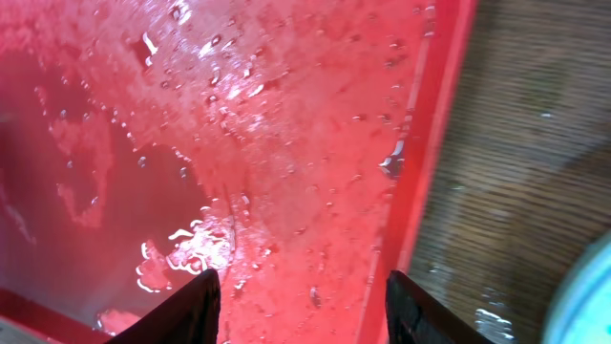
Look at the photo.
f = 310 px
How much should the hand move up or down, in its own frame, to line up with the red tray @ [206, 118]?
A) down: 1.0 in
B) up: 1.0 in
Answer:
B)
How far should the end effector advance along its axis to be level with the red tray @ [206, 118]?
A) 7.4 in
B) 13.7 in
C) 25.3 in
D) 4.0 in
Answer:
D)
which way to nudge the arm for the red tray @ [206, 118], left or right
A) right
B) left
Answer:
B)
